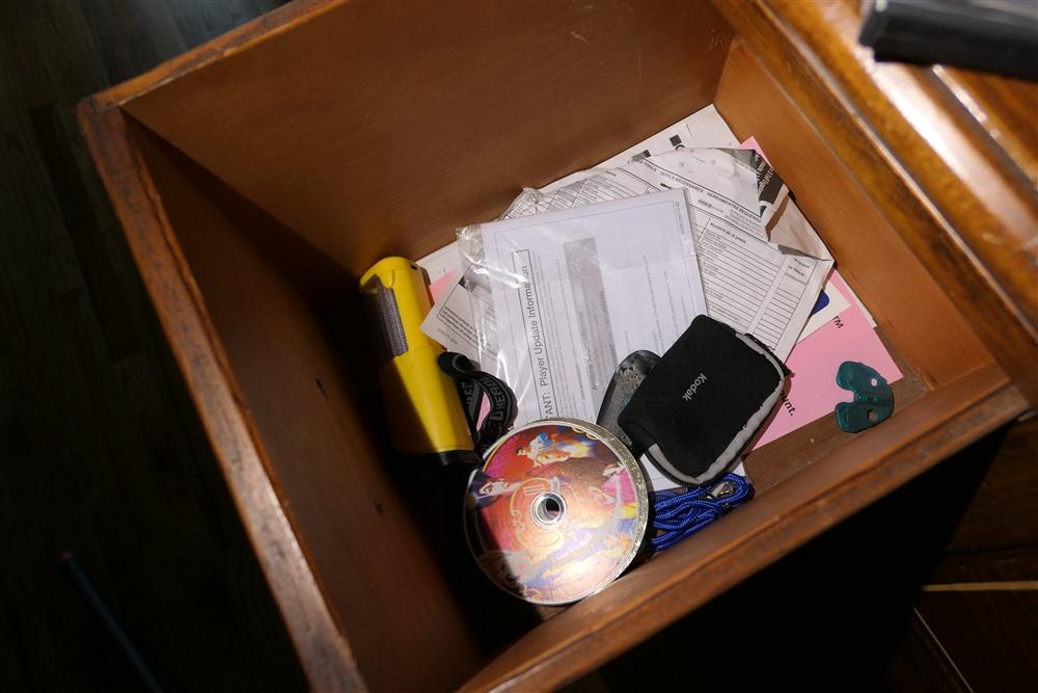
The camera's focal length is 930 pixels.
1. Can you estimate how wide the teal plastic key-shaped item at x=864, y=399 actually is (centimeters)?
3.8 centimeters
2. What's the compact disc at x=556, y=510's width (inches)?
4.6 inches
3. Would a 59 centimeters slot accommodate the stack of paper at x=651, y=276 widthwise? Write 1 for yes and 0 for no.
1
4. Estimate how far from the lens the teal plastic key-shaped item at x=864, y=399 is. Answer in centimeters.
62.9 centimeters
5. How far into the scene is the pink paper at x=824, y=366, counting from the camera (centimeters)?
65.0 centimeters
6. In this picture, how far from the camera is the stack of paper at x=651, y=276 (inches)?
26.0 inches
